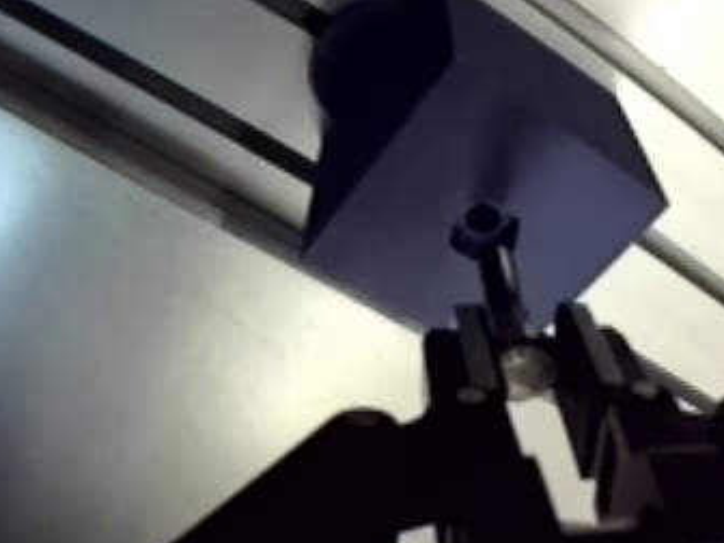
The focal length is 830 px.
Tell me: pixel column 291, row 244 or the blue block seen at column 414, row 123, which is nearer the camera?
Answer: blue block seen at column 414, row 123
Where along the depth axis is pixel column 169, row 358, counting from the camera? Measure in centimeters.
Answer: 34
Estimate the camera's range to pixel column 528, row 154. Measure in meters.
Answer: 0.21
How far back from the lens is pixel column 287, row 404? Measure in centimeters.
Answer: 35
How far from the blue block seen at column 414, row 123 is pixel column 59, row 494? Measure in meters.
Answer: 0.31
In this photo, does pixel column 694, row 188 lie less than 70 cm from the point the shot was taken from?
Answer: yes
